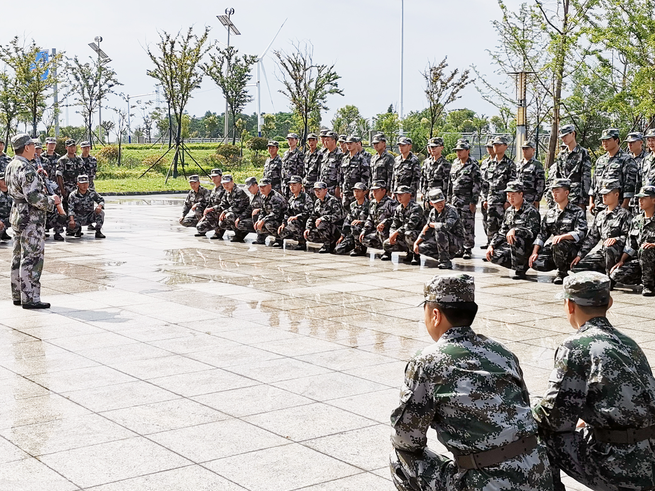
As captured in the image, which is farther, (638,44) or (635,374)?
(638,44)

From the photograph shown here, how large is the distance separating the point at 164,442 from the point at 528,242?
25.6 feet

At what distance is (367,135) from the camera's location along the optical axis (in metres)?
45.7

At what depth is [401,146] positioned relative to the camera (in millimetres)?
15679

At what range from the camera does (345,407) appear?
632 cm

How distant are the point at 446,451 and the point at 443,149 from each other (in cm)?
1118

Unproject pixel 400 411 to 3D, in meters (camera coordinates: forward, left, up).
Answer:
(3.79, -0.29, -0.66)

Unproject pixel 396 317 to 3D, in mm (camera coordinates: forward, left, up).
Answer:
(9699, -718, -734)

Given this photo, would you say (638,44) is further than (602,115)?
No

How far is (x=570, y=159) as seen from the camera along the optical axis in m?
13.5

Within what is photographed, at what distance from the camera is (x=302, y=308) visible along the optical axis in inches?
400

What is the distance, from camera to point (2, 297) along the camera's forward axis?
11.0m

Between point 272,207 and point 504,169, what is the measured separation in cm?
452

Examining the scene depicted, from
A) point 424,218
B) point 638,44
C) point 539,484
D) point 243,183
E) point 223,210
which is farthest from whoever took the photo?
point 243,183

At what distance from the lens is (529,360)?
24.6 ft

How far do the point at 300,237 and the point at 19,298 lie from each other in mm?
6922

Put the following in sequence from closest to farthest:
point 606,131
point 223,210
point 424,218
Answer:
point 606,131, point 424,218, point 223,210

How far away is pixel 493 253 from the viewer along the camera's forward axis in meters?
13.7

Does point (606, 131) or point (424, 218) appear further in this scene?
point (424, 218)

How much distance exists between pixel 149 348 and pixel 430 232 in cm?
636

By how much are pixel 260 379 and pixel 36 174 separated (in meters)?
4.21

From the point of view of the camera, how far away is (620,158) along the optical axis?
1265 cm

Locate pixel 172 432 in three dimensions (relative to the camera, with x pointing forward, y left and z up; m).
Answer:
(5.81, 0.95, -1.14)
